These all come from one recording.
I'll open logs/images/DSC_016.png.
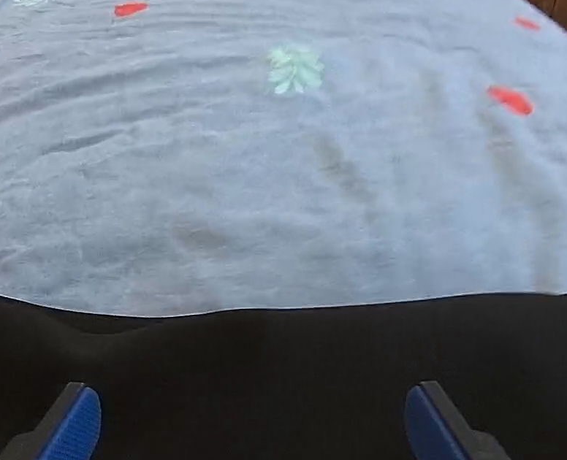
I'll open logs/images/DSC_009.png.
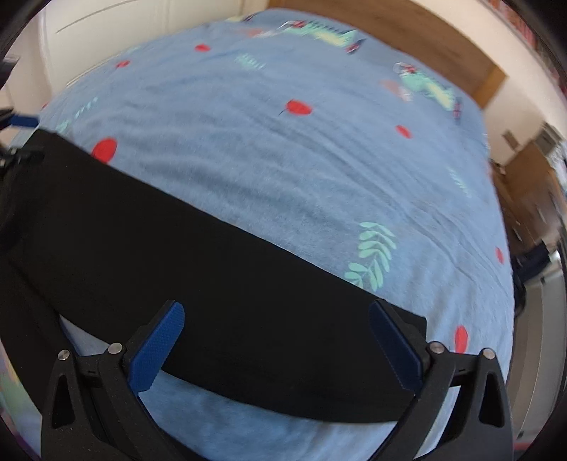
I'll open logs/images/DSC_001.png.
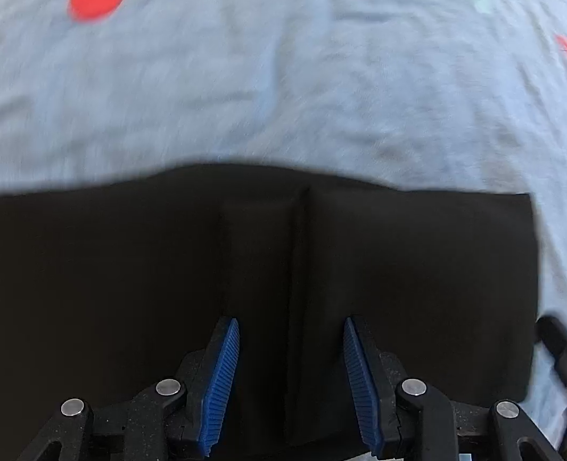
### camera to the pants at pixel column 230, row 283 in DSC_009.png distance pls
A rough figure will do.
0.17 metres

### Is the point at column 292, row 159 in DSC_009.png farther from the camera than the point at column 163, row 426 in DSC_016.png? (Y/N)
Y

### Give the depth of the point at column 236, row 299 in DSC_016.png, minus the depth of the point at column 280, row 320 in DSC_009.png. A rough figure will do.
0.04 metres

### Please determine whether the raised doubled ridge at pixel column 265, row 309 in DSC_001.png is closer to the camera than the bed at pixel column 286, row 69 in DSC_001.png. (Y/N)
Y

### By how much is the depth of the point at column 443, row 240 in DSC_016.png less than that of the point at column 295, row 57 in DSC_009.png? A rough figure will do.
0.21 metres

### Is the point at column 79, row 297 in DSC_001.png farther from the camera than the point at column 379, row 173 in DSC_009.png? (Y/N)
N

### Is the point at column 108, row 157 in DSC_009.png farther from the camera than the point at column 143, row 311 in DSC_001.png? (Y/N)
Y

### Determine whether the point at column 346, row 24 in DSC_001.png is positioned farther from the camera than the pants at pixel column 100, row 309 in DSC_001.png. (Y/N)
Y

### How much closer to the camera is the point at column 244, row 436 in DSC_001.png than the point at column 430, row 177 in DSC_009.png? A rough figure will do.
0.22 metres

